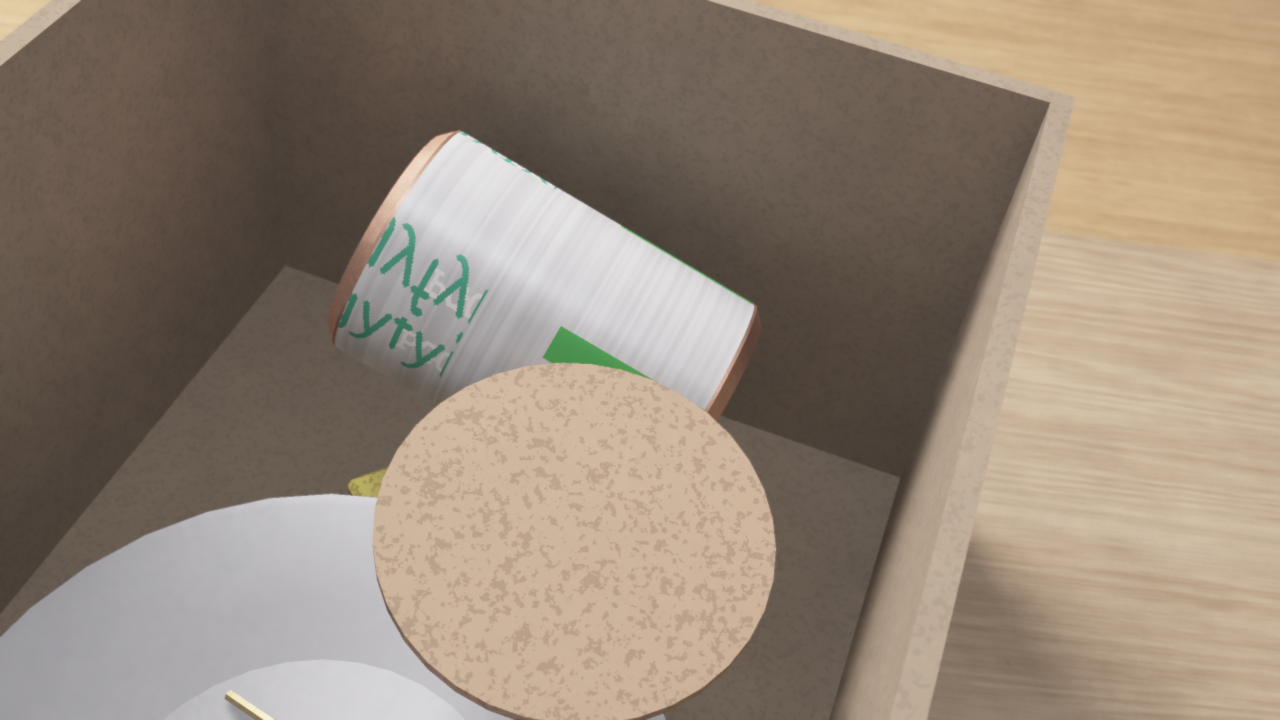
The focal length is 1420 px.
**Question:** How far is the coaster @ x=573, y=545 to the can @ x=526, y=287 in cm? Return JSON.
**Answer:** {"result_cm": 7.6}

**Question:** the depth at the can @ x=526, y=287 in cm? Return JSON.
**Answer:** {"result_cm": 38.7}

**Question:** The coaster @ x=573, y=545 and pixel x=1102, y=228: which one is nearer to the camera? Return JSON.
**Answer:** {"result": "coaster @ x=573, y=545"}

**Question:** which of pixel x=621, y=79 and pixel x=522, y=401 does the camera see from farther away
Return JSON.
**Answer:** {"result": "pixel x=621, y=79"}

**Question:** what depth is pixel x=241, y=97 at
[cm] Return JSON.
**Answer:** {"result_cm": 47.1}

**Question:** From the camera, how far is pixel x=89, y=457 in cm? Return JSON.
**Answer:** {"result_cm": 45.3}

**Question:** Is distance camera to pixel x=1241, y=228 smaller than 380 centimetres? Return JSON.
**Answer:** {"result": true}

